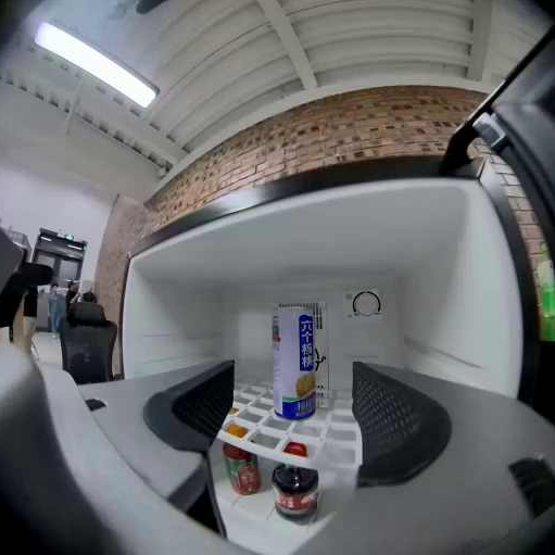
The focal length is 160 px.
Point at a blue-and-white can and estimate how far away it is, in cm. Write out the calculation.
Location: (295, 362)
Opposite edges: (273, 364), (315, 363)
Span in the image = √((315 - 273)² + (364 - 363)²) = 42 px
Actual span ≈ 4.6 cm
Distance from the camera = focal length × actual span / span in the image = 160 × 4.6 / 42 = 17.5 cm
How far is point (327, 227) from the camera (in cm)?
11.9
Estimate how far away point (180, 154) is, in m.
1.395
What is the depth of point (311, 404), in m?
0.161
